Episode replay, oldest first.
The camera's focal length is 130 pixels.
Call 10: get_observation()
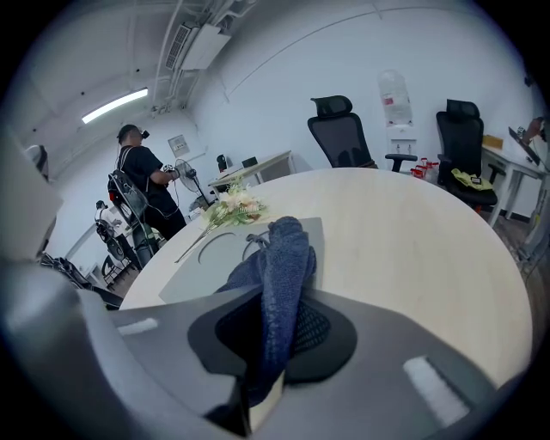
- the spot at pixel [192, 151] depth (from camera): 301 cm
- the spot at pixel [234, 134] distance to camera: 232 cm
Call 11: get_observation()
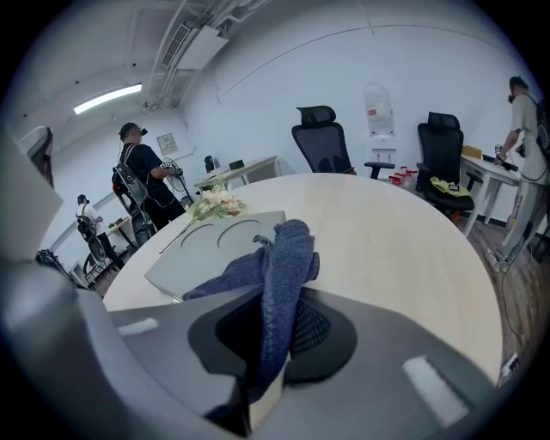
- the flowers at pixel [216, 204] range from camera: 37 cm
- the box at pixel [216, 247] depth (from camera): 20 cm
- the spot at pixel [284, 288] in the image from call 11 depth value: 7 cm
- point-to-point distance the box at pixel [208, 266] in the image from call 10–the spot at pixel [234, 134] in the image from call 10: 290 cm
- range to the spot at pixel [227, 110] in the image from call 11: 190 cm
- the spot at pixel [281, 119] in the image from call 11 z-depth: 160 cm
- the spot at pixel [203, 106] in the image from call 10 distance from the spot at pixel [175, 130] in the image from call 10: 104 cm
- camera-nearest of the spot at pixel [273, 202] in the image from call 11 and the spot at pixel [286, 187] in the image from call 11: The spot at pixel [273, 202] in the image from call 11
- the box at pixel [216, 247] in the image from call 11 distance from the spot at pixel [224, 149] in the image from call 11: 294 cm
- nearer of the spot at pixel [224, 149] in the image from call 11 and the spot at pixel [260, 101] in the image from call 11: The spot at pixel [260, 101] in the image from call 11
